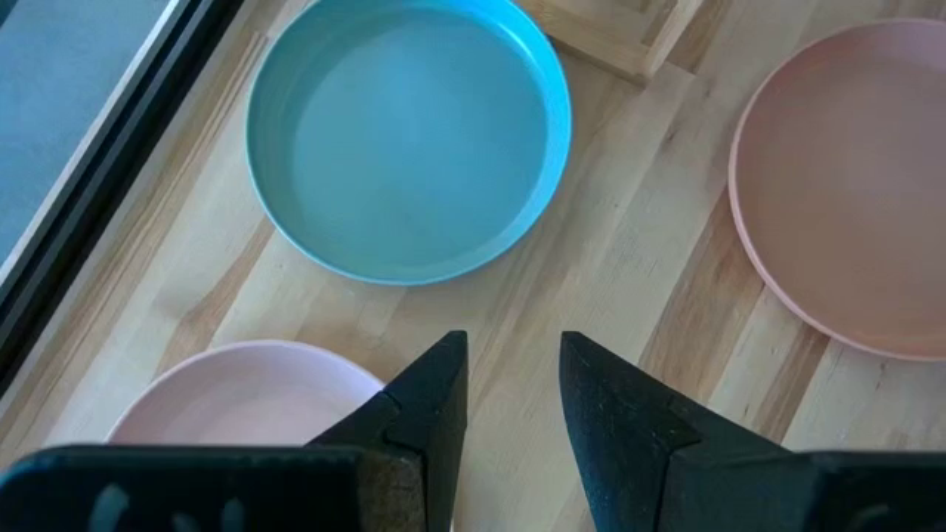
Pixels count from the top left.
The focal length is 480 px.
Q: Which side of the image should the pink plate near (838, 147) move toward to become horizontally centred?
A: Left.
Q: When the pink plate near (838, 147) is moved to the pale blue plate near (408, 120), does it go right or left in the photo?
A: Left.
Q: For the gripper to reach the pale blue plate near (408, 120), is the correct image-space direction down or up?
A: Up.
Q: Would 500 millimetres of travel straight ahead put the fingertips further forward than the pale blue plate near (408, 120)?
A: Yes.
